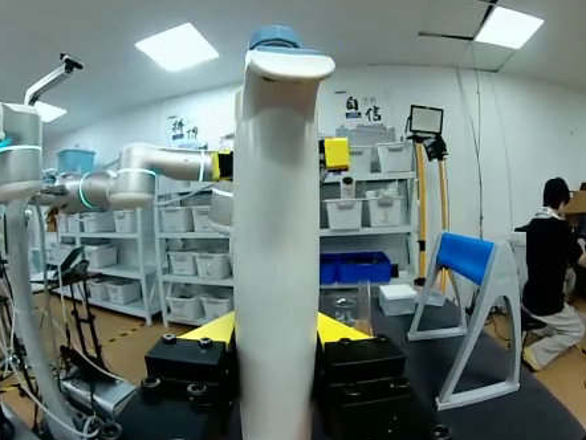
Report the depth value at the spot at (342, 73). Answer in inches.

about 104.1 inches

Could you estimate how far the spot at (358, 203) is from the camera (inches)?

about 80.4 inches

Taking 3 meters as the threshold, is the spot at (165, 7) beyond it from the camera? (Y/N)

N

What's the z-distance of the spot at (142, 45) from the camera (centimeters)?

about 183.3 centimeters

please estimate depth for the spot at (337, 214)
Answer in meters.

about 2.079 meters

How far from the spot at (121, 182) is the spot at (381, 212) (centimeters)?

about 182.8 centimeters

